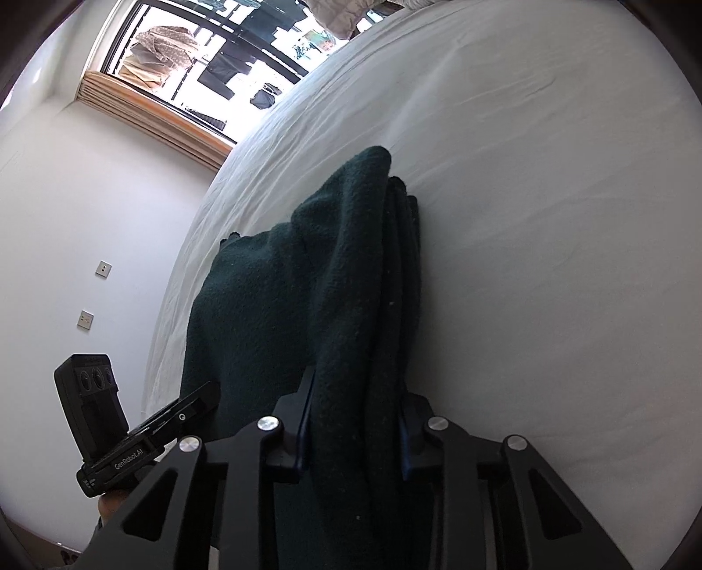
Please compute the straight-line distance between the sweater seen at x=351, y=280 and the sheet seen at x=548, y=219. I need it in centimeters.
About 9.2cm.
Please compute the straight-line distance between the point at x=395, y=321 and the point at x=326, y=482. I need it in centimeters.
About 6.6cm.
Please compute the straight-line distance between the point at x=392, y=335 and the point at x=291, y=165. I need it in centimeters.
About 32.3cm.
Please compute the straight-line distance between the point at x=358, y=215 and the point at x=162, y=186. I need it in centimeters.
About 224.0cm.
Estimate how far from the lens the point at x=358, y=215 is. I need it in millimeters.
About 112mm.
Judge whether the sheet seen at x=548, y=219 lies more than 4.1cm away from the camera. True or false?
True.
